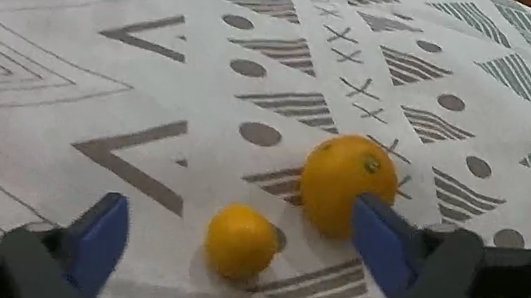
Where along the depth axis is the small orange, counting from the camera? Use centimeters. Reply in plain English. -> The picture puts the small orange at a depth of 16.9cm.
Teleop here, how wide is the small orange so I can set the jaws? Use centimeters. Reply in plain English. -> In reality, the small orange is 2.5cm wide.
